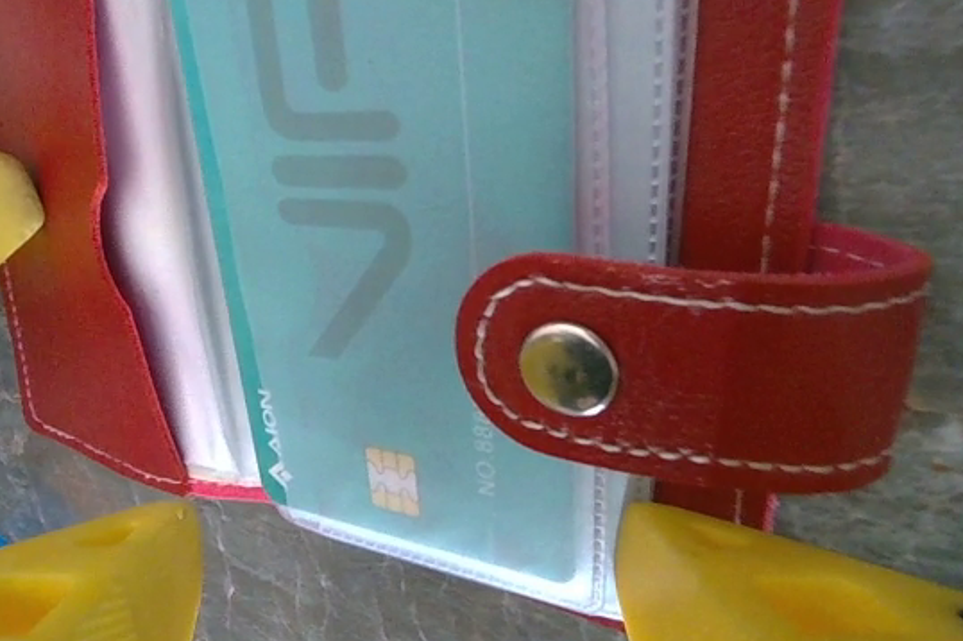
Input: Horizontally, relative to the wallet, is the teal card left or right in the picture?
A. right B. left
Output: B. left
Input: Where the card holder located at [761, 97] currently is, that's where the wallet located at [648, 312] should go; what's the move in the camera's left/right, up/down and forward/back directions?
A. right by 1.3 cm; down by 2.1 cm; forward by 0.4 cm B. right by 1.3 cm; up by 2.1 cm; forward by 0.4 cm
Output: B. right by 1.3 cm; up by 2.1 cm; forward by 0.4 cm
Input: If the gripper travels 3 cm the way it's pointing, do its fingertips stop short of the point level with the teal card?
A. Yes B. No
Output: B. No
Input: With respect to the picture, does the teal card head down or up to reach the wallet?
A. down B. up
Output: A. down
